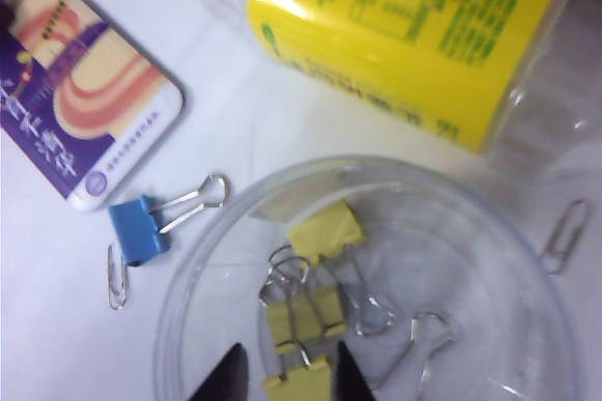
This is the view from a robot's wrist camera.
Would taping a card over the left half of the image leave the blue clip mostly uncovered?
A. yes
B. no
B

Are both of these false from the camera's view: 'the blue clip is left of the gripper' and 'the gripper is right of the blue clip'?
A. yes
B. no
B

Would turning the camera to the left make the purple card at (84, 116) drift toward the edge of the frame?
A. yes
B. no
B

